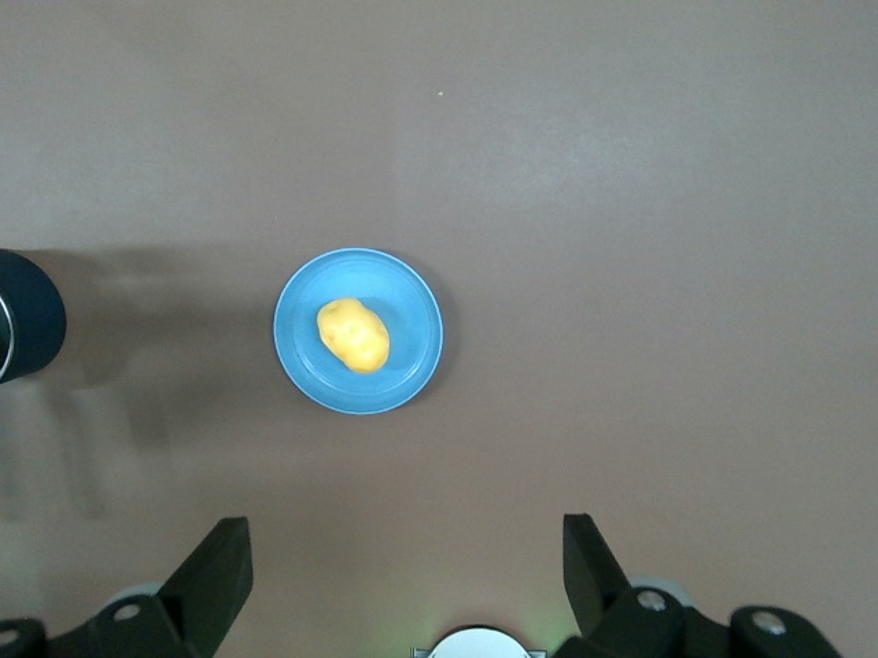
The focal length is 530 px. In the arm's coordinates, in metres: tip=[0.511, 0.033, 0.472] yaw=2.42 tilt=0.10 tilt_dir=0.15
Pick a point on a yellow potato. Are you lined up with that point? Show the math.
Yellow potato: at (354, 335)
Where the gripper would land: (454, 305)
Gap right in the image: about -0.106 m
Gap up in the image: about -0.023 m
Image right, in the arm's axes = (cos(yaw), sin(yaw)) = (cos(2.42), sin(2.42)) = (-0.751, 0.661)
Image up, in the arm's axes = (-sin(yaw), cos(yaw)) = (-0.661, -0.751)
Move = gap right * image right + gap up * image up = -0.106 * (-0.751, 0.661) + (-0.023) * (-0.661, -0.751) = (0.095, -0.053) m
New position = tip + move = (0.511, 0.033) + (0.095, -0.053) = (0.606, -0.020) m
Length of the move = sqrt(0.095^2 + (-0.053)^2) = 0.109 m
Lined up (within 0.02 m)? 0.109 >= 0.02, so no
